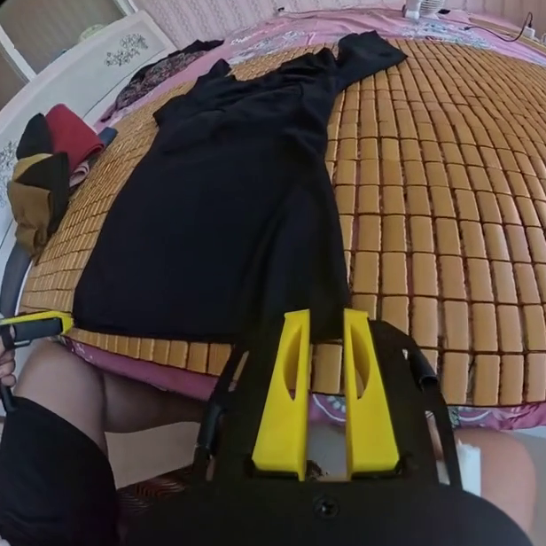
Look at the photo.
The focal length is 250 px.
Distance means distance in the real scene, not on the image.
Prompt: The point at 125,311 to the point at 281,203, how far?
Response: 283 mm

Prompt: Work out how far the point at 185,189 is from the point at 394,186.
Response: 335 mm

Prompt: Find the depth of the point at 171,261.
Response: 357 mm

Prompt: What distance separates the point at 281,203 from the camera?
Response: 317 mm

